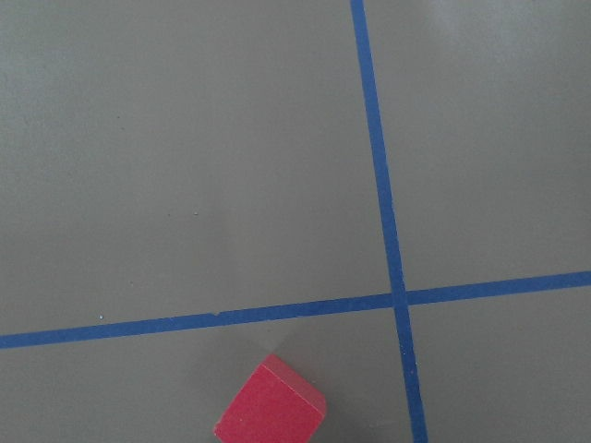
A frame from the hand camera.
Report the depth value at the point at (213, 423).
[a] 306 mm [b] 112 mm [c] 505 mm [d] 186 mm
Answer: [a] 306 mm
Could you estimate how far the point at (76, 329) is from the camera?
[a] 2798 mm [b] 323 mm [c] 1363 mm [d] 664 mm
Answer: [b] 323 mm
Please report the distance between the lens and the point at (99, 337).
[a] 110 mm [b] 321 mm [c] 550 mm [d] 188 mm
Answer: [b] 321 mm
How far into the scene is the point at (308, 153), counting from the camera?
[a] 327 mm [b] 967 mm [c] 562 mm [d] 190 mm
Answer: [a] 327 mm
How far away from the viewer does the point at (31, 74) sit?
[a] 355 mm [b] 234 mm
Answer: [a] 355 mm
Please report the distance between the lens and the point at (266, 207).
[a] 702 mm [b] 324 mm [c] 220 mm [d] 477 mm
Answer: [b] 324 mm
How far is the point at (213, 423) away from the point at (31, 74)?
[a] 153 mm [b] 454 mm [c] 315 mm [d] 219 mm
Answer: [c] 315 mm
